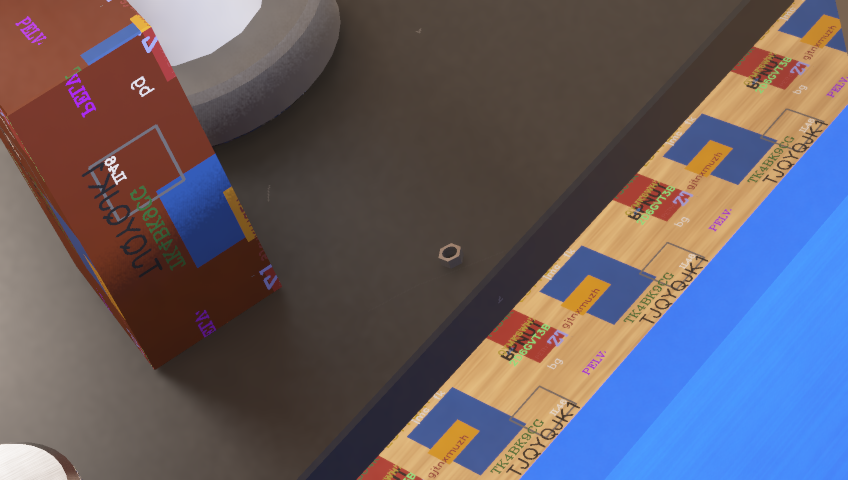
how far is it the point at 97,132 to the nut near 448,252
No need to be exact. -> around 7 in
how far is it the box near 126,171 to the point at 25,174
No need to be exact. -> around 3 in
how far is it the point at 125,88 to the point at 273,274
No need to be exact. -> around 5 in
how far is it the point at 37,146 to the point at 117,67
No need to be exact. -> around 2 in
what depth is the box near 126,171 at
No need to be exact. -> around 37 in
